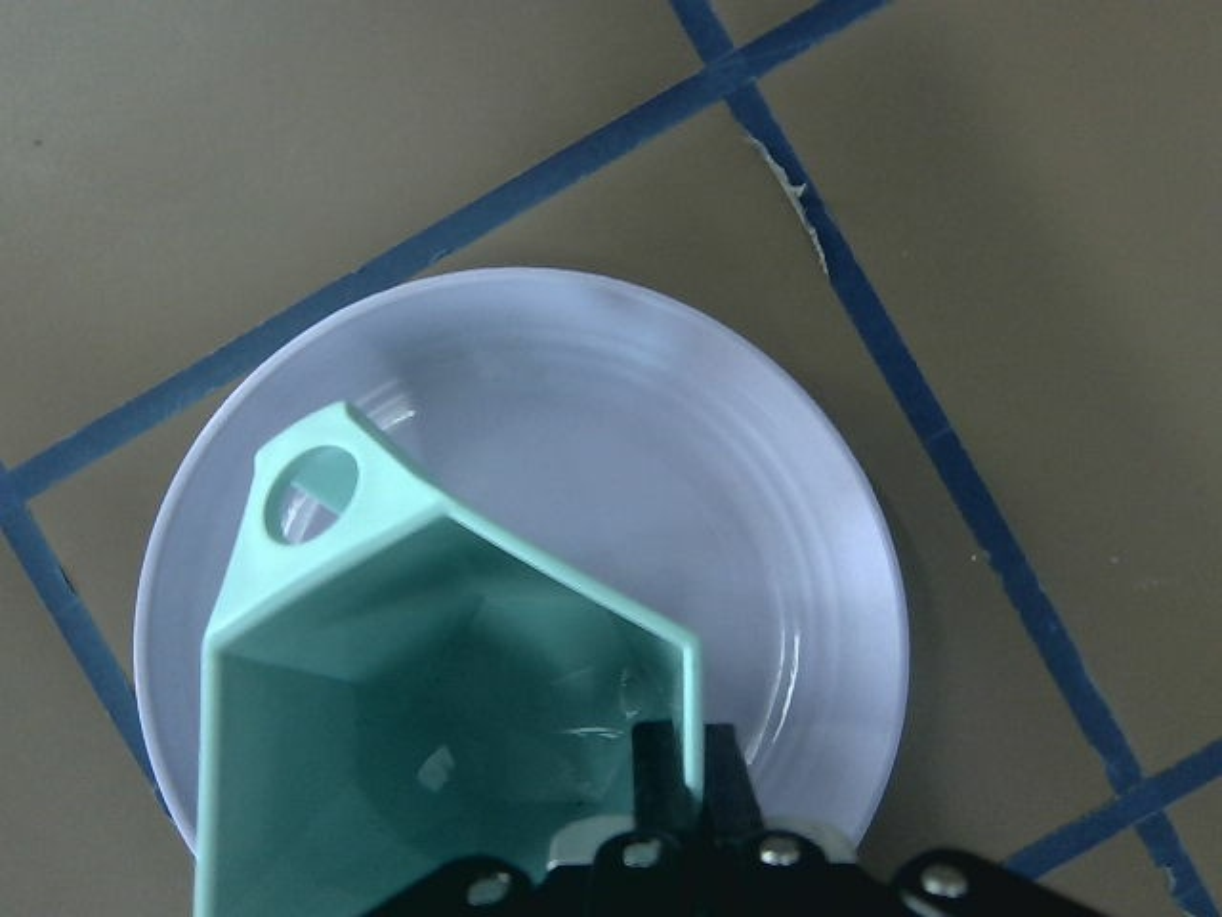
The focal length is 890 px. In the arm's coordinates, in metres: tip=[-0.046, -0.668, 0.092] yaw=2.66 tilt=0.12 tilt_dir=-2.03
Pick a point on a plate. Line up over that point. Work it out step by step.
Plate: at (764, 497)
Spot straight below the gripper: (670, 699)
Offset right in the image ≈ 0.029 m
Offset up in the image ≈ 0.049 m
Image right, in the arm's axes = (cos(yaw), sin(yaw)) = (cos(2.66), sin(2.66)) = (-0.886, 0.463)
Image up, in the arm's axes = (-sin(yaw), cos(yaw)) = (-0.463, -0.886)
Move = offset right * image right + offset up * image up = 0.029 * (-0.886, 0.463) + 0.049 * (-0.463, -0.886) = (-0.048, -0.030) m
New position = tip + move = (-0.046, -0.668) + (-0.048, -0.030) = (-0.094, -0.698) m
Distance to move = sqrt((-0.048)^2 + (-0.030)^2) = 0.057 m
Lined up before moving (within 0.02 m)? 0.057 >= 0.02, so no
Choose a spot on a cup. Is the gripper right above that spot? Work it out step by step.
Cup: at (401, 671)
Spot straight below the gripper: (670, 699)
Offset right in the image ≈ -0.065 m
Offset up in the image ≈ 0.009 m
Image right, in the arm's axes = (cos(yaw), sin(yaw)) = (cos(2.66), sin(2.66)) = (-0.886, 0.463)
Image up, in the arm's axes = (-sin(yaw), cos(yaw)) = (-0.463, -0.886)
Move = offset right * image right + offset up * image up = -0.065 * (-0.886, 0.463) + 0.009 * (-0.463, -0.886) = (0.053, -0.038) m
New position = tip + move = (-0.046, -0.668) + (0.053, -0.038) = (0.007, -0.706) m
Distance to move = sqrt(0.053^2 + (-0.038)^2) = 0.065 m
Lined up (within 0.02 m)? 0.065 >= 0.02, so no
